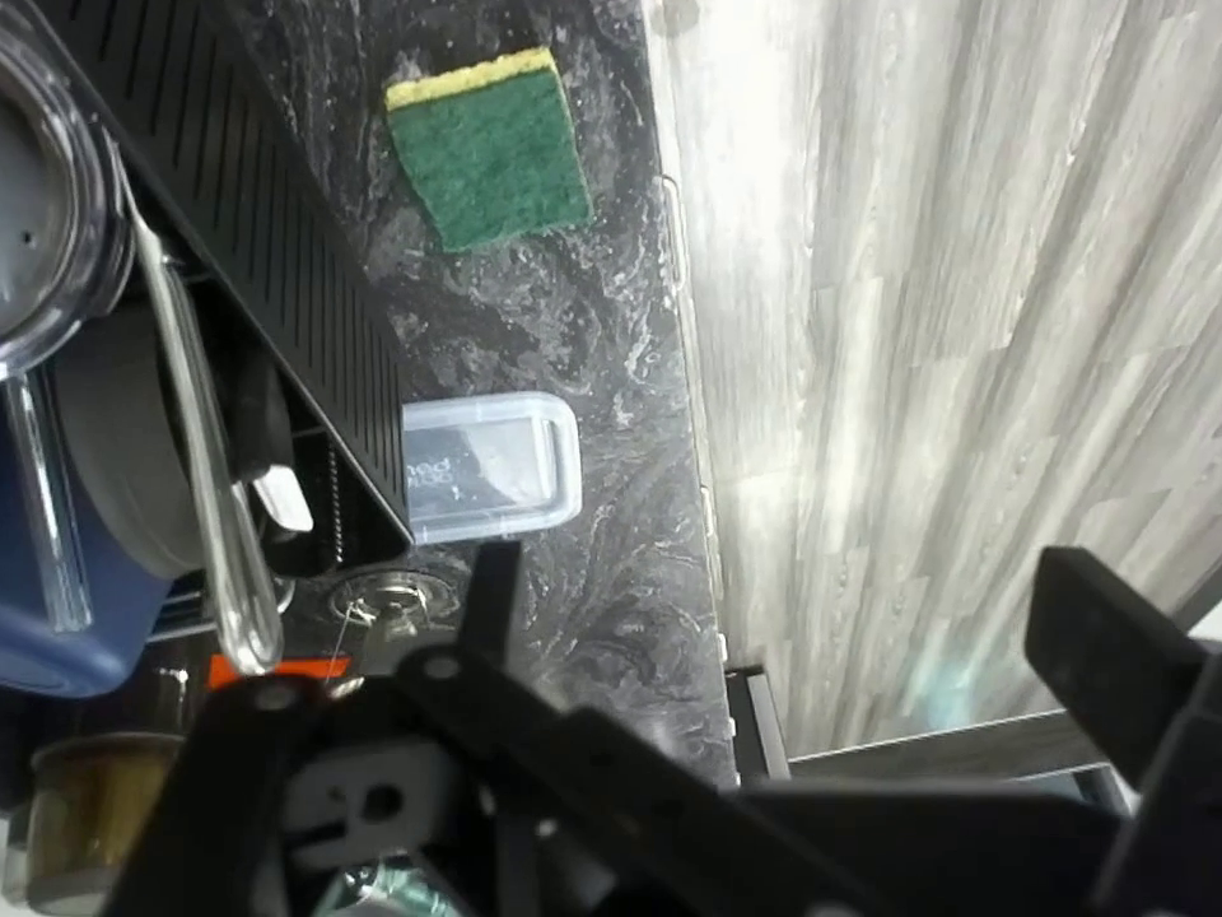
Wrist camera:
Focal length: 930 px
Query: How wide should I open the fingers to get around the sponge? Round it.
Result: ~7 cm
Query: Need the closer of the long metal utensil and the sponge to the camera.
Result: the long metal utensil
